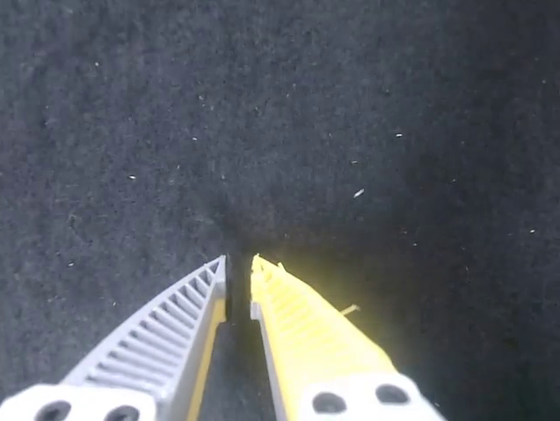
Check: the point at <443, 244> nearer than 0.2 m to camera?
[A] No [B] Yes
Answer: [B]
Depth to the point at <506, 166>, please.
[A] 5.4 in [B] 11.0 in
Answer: [A]
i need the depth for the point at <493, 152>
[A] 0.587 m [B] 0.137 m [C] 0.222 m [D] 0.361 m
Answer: [B]
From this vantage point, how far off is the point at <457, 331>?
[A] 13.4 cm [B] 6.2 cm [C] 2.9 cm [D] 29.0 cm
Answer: [A]
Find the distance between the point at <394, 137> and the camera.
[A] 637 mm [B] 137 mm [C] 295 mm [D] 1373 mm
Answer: [B]
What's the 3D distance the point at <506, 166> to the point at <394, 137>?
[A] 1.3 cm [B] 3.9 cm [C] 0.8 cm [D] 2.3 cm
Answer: [B]
